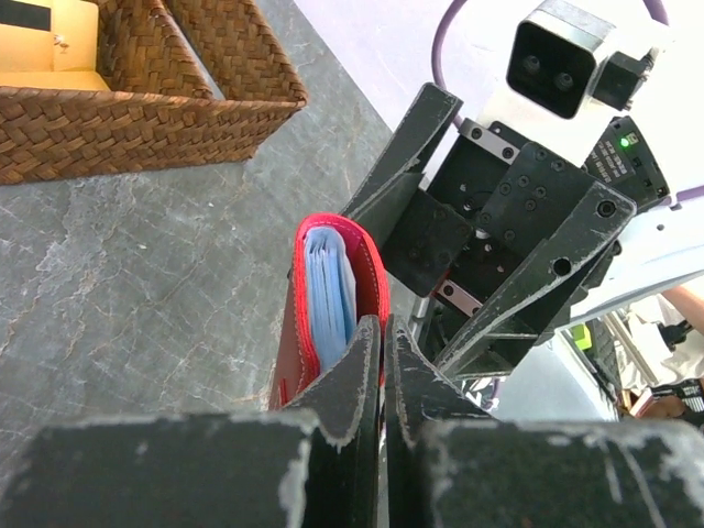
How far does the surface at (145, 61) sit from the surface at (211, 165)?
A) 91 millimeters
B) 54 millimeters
A
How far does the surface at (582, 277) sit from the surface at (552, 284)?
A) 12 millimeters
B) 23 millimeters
B
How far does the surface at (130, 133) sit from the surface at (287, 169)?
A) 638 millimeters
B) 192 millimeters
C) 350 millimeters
B
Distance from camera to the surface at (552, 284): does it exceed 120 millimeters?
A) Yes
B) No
A
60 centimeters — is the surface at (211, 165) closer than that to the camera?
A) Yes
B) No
A
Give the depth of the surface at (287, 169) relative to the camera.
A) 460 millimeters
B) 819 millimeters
A
